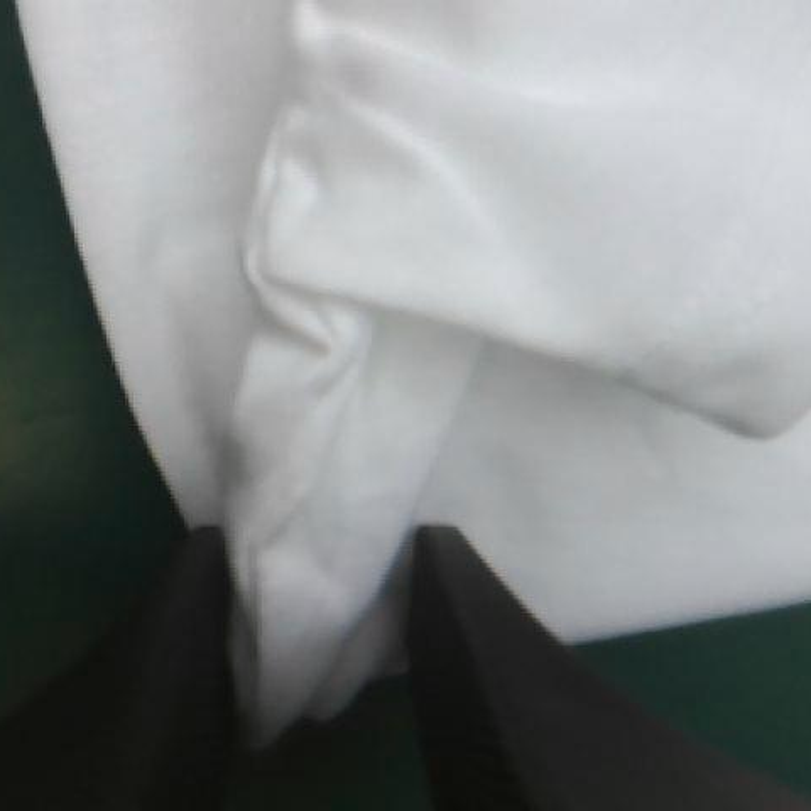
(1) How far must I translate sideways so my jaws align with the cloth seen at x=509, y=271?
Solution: 1.9 centimetres right
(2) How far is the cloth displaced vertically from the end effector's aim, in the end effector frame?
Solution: 4.8 centimetres up
